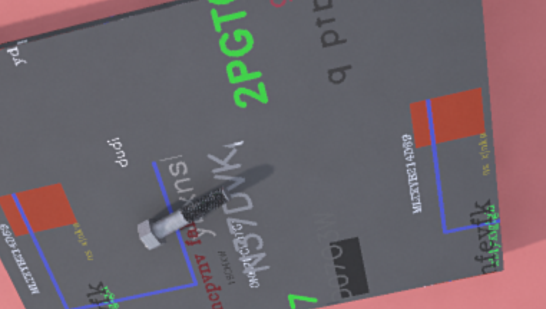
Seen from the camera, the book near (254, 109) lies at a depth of 0.20 metres.
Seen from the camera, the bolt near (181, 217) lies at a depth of 0.21 metres.
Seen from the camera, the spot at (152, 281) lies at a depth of 0.23 metres.
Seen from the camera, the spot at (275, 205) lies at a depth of 0.22 metres.
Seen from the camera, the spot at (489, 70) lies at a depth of 0.21 metres.
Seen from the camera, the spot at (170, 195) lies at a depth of 0.21 metres.
